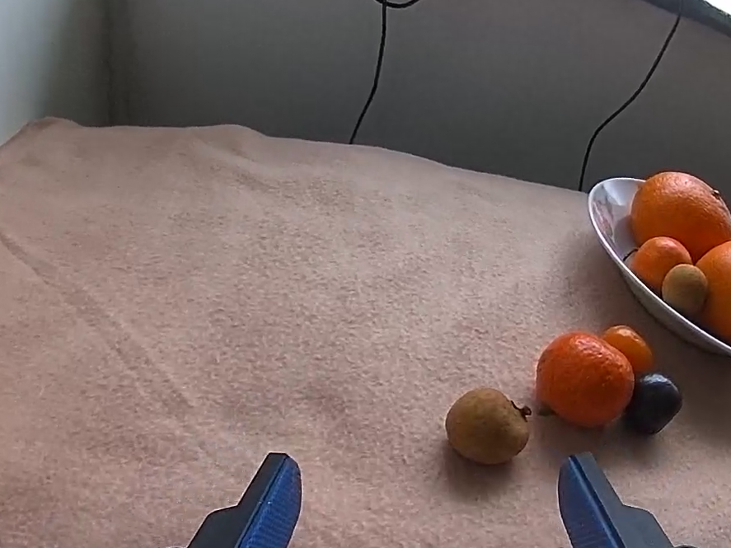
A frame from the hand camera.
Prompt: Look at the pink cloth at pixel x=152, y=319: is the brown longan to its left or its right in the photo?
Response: Right.

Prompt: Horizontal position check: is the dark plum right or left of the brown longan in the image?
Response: Right.

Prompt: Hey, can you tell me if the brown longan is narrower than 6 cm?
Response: Yes.

